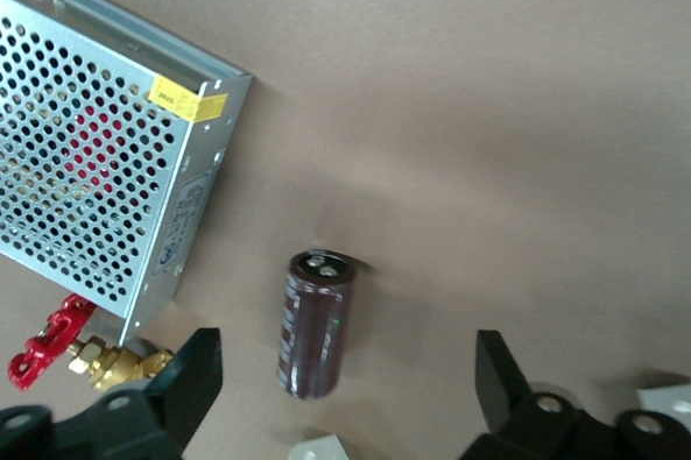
> How much do the fingers need to go left or right to get in line with the capacitor at pixel (319, 274) in cm?
1.4 left
> From where the fingers are now, what move reaches the perforated metal box at pixel (107, 168)? Give all three directions. Use cm.
9.5 left / 6.8 up / 1.8 forward
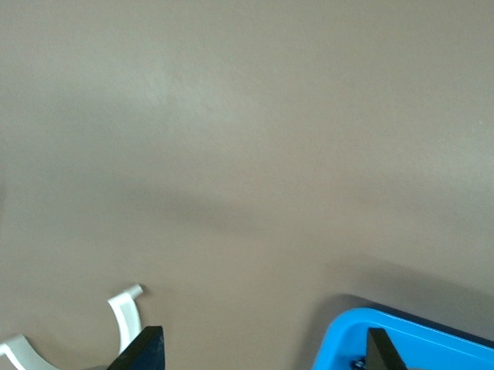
> How much do the fingers need to go left or right to get in line with the bright-blue tray at pixel (474, 367) in cm?
20.5 right
